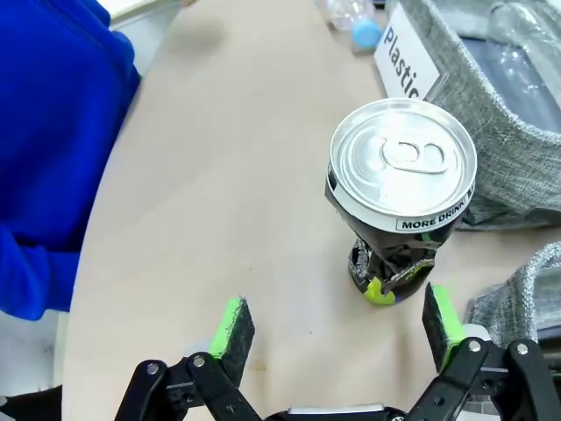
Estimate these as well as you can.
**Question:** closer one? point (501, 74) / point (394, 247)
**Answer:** Point (394, 247) is nearer.

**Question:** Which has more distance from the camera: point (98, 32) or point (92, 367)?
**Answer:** Point (98, 32), I'd say.

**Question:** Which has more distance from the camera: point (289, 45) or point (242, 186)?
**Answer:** Probably point (289, 45).

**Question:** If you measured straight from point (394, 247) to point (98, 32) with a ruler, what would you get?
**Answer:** approx 388 mm

